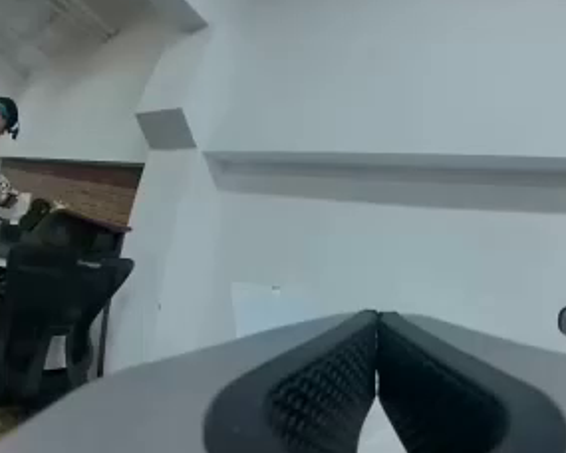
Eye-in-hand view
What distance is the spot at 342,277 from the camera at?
1146 mm

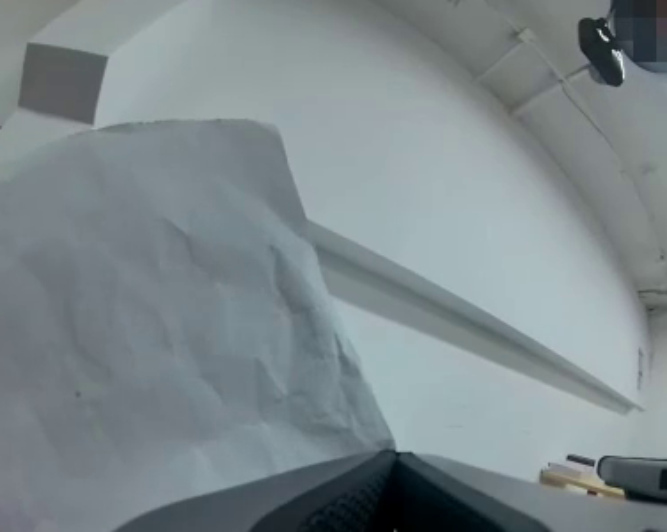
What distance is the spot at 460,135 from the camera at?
1254 mm

